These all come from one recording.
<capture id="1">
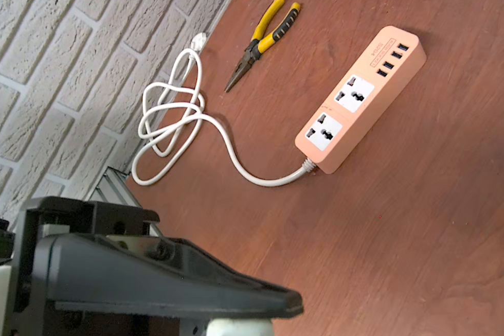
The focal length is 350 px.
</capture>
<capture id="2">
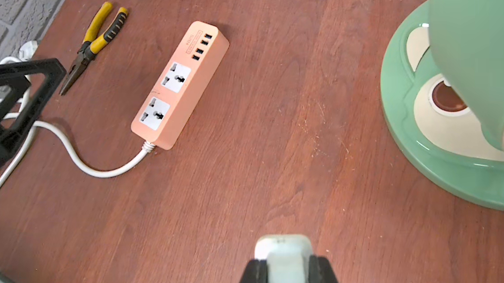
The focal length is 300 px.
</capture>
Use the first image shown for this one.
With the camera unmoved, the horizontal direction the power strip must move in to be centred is left.
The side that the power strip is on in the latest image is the left.
